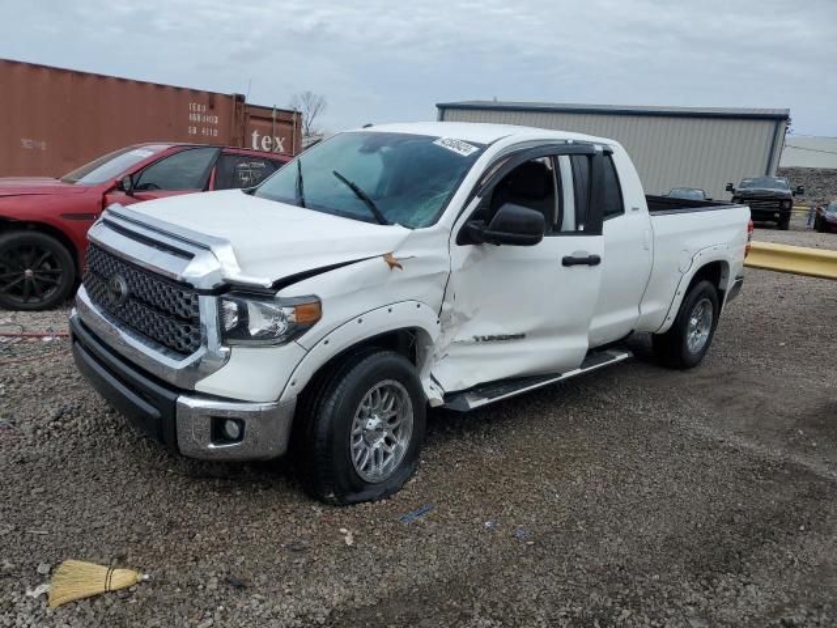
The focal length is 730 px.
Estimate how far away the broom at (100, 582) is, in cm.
282.0
